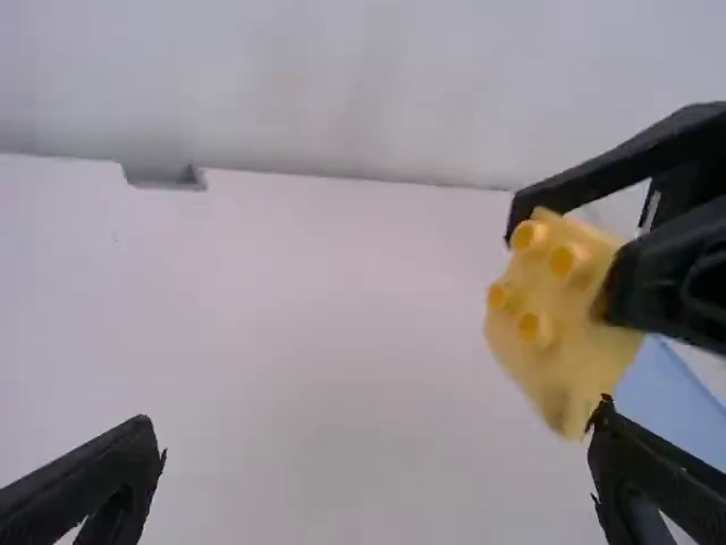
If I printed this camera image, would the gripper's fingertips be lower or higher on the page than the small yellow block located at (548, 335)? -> In the camera image, the gripper's fingertips appear lower than the small yellow block located at (548, 335).
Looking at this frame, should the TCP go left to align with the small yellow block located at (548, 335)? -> no
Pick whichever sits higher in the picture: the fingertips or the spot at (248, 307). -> The spot at (248, 307) is higher in the picture.
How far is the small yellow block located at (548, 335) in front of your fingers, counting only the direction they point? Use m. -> Around 0.01 m to go.
